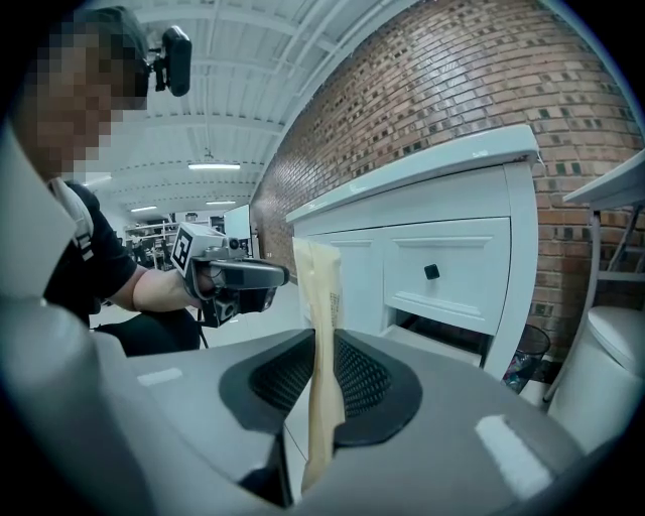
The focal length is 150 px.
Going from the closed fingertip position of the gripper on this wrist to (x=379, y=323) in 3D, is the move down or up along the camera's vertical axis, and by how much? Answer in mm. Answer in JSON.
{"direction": "down", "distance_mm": 160}

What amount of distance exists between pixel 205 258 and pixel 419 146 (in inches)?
38.10

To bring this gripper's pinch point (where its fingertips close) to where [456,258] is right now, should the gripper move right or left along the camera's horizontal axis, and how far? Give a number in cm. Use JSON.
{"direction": "right", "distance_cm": 26.9}

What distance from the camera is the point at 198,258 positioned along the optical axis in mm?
168

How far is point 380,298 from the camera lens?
43.1 centimetres

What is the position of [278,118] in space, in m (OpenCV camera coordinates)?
(-0.804, -2.446, 2.116)

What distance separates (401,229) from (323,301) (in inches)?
12.68

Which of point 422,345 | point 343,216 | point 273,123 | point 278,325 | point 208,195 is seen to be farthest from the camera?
point 208,195

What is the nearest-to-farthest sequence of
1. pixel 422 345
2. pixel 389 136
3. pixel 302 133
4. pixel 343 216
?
pixel 422 345 < pixel 343 216 < pixel 389 136 < pixel 302 133

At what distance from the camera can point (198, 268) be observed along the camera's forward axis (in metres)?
0.173

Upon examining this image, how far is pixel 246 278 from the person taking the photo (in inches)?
6.77

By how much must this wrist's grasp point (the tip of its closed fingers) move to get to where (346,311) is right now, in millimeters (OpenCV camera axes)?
(97, 174, 479)

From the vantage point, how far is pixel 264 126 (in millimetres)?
2170

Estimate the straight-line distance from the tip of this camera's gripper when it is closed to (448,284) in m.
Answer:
0.309

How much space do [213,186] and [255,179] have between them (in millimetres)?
1326

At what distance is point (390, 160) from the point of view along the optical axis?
775mm

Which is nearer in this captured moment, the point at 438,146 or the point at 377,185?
the point at 438,146

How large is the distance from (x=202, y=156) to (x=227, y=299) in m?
4.419

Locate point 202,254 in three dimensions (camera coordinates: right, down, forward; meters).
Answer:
(-0.173, -0.001, 0.183)

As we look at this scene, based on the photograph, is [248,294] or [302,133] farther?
[302,133]

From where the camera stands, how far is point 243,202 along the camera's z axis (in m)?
4.686

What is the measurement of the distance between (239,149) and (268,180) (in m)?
1.005

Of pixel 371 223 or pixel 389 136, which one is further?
pixel 389 136

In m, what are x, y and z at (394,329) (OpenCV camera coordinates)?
(0.215, 0.224, 0.412)

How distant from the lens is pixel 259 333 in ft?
3.295

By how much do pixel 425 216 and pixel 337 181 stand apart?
1097 mm

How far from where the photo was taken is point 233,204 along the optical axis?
15.060 feet
